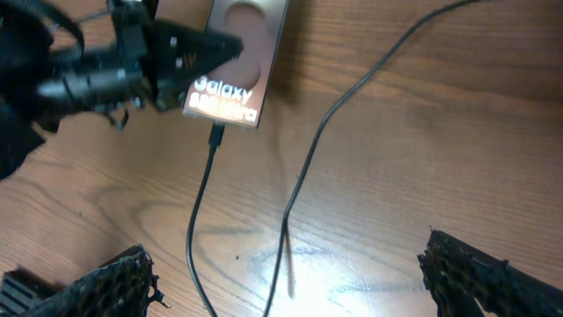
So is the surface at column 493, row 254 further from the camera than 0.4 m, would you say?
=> No.
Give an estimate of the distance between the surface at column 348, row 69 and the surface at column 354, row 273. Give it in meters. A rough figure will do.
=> Approx. 0.23 m.
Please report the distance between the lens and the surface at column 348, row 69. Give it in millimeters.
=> Approx. 330 mm.
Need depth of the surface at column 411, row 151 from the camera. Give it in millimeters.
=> Approx. 299 mm.
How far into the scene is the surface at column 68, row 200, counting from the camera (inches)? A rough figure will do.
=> Approx. 19 in.
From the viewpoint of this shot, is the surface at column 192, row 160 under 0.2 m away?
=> No.
